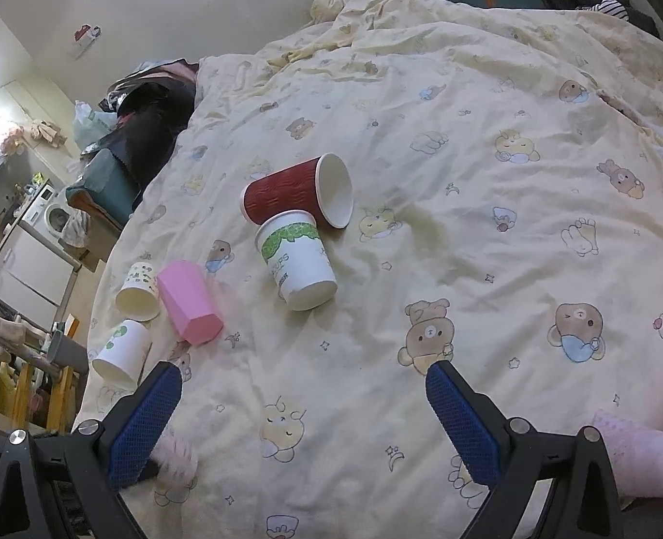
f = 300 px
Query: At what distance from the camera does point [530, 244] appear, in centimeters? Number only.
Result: 23.7
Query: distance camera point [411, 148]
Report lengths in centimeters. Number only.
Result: 36.4
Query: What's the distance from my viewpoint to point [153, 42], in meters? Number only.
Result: 1.014
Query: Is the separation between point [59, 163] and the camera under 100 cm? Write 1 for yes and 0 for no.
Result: 0
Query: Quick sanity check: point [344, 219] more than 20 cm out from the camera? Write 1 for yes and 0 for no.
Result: 1
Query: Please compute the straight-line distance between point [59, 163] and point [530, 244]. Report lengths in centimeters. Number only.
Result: 356.5
